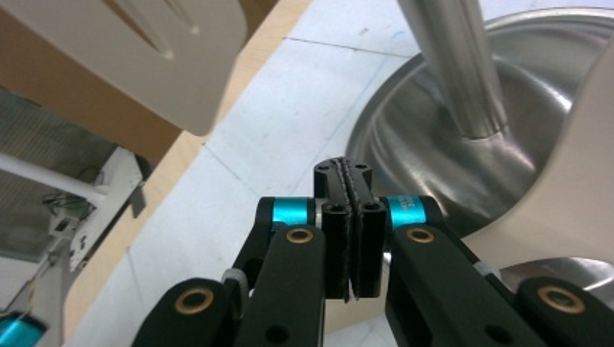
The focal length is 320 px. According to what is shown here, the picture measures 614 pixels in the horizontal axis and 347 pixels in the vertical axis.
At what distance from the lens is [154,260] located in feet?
0.86

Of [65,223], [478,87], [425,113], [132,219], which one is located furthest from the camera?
[65,223]

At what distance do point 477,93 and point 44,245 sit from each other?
2.81 metres

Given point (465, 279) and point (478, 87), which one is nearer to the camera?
point (465, 279)

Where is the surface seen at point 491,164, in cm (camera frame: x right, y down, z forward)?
(7.3, -0.3, 12.5)

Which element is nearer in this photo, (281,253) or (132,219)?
(281,253)

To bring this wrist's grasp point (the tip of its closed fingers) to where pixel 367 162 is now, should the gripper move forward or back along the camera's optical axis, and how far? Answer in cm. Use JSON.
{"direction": "forward", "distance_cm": 5.8}

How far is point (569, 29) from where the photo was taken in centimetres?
13.5

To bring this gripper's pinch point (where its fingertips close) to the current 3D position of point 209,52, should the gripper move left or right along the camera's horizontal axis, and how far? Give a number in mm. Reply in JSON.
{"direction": "left", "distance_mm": 44}

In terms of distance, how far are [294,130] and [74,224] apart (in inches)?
87.29

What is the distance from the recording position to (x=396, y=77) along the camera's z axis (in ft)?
0.61

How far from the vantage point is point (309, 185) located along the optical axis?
195 millimetres

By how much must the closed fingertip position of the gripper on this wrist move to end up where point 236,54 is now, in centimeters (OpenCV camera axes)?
(-3.7, -5.4, 1.3)

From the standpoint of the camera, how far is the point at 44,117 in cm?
200.3

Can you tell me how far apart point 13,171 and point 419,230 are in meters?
2.20

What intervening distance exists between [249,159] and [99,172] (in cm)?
241.7

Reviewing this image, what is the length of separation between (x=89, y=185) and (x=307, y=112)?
215.4 cm

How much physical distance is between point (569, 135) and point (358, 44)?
6.60 inches

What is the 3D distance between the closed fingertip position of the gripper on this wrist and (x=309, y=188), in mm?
82

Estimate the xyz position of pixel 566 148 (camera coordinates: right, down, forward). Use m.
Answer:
(0.073, -0.007, 0.088)

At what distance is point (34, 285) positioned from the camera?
204.6 cm

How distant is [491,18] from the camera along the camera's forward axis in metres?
0.17

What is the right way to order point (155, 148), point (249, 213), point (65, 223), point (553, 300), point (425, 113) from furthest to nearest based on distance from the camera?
1. point (65, 223)
2. point (155, 148)
3. point (249, 213)
4. point (425, 113)
5. point (553, 300)

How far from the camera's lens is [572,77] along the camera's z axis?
12.4cm

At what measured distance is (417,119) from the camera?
15.6 centimetres

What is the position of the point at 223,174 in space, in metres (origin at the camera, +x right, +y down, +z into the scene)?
(-0.068, 0.001, 0.257)

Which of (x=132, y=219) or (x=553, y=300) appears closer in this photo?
(x=553, y=300)
